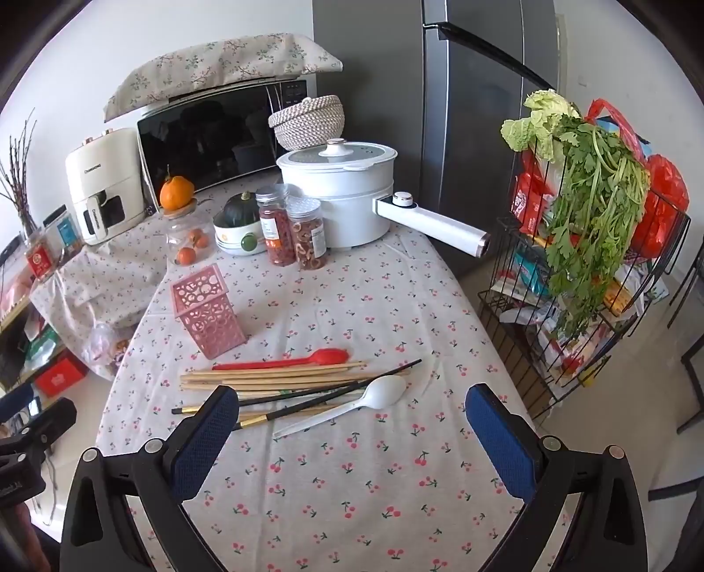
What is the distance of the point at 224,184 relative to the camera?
61.7 cm

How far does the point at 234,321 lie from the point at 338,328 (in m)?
0.145

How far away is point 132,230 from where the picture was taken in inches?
20.53

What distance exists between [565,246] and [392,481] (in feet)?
0.992

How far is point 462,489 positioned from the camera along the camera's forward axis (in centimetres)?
20.7

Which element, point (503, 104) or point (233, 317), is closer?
point (233, 317)

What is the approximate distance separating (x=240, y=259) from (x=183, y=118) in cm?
38.8

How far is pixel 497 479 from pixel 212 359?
0.387 m

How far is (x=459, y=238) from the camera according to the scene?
37.4 centimetres

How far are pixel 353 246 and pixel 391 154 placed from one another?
19.9 cm

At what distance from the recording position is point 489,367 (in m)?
0.312

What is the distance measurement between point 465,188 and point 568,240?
19.60 inches

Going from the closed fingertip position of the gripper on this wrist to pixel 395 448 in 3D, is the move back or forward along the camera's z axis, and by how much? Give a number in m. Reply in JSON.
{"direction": "forward", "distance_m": 0.124}

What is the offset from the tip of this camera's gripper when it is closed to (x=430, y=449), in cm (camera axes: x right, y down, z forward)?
(7.7, 10.8, 11.8)

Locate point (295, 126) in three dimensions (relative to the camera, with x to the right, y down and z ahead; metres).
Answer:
(-0.120, -0.371, 0.448)

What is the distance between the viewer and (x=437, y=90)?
437 millimetres

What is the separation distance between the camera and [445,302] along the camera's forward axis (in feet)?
1.339

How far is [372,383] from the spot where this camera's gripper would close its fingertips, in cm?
16.7

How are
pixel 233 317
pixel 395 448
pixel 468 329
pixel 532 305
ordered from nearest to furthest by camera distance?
pixel 395 448 < pixel 233 317 < pixel 468 329 < pixel 532 305

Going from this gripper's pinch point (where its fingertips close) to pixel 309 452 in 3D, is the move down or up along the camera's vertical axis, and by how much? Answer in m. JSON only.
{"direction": "down", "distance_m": 0.113}

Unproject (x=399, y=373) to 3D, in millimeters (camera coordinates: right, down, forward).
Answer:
(55, 78, 322)

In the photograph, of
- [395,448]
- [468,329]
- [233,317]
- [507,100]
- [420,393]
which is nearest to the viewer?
[395,448]

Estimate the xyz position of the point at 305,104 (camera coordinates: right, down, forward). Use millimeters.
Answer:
(-96, -406, 417)

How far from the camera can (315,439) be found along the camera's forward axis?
26.5 centimetres

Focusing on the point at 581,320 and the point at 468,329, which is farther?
the point at 468,329

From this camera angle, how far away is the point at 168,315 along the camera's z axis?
405 millimetres

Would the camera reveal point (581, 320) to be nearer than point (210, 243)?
Yes
